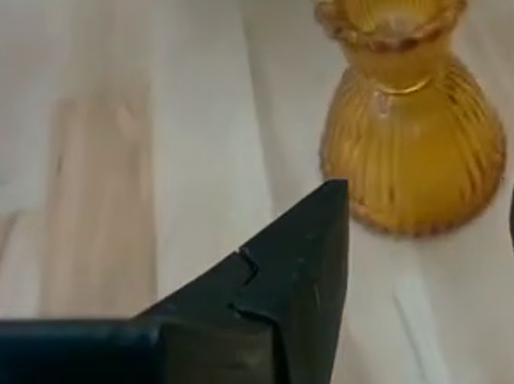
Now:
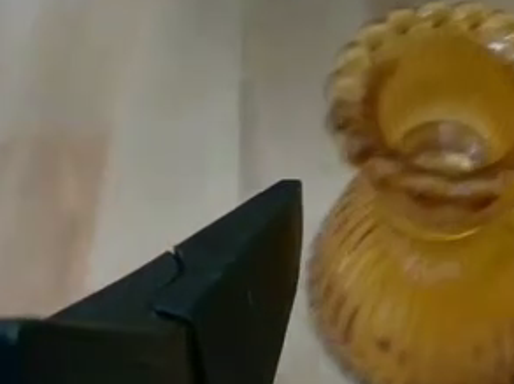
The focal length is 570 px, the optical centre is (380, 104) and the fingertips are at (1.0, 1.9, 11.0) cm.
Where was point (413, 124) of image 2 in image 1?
[373, 23]
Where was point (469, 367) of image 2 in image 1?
[440, 197]
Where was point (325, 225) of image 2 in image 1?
[329, 120]
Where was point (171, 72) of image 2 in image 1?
[187, 29]
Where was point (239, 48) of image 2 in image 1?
[238, 3]
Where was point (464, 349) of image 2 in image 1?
[433, 184]
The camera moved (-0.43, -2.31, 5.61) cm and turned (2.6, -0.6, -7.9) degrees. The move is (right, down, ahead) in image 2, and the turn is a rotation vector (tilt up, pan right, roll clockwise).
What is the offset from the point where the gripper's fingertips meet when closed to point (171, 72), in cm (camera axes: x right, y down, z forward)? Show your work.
Same point in image 1: (187, 29)
Lens distortion: small
Without the rotation = (187, 29) rotated by (-2.6, 0.6, 7.9) degrees = (205, 30)
Shift in y = 30 − 72 = -42 px
Pixels from centre = 30 − 104 = -74 px
Depth = (focal length × move down − pixels from centre × move ahead) / shift = (570 × (-2.31) − (-74) × 5.61) / (-42) = (-1316.7 − (-415.14)) / (-42) = -901.56 / (-42) = 21.5 cm
Right of the camera = (x − centre x) × depth / focal length = (171 − 380) × 21.5 / 570 = -7.9 cm
Down from the camera = (y − centre y) × depth / focal length = (72 − 104) × 21.5 / 570 = -1.2 cm
From the fingertips = (right, down, depth) − fingertips = (-7.9, -1.2, 21.5) − (1.0, 1.9, 11.0) = (-8.9, -3.1, 10.5) cm
Between the fingers? no
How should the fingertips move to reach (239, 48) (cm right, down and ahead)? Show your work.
Same point in image 1: (238, 3)
Lens distortion: small
Without the rotation = (238, 3) rotated by (-2.6, 0.6, 7.9) degrees = (259, 12)
Shift in y = 12 − 48 = -36 px
Pixels from centre = 12 − 104 = -92 px
Depth = (focal length × move down − pixels from centre × move ahead) / shift = (570 × (-2.31) − (-92) × 5.61) / (-36) = (-1316.7 − (-516.12)) / (-36) = -800.58 / (-36) = 22.2 cm
Right of the camera = (x − centre x) × depth / focal length = (239 − 380) × 22.2 / 570 = -5.5 cm
Down from the camera = (y − centre y) × depth / focal length = (48 − 104) × 22.2 / 570 = -2.2 cm
From the fingertips = (right, down, depth) − fingertips = (-5.5, -2.2, 22.2) − (1.0, 1.9, 11.0) = (-6.5, -4.1, 11.2) cm
Between the fingers? no
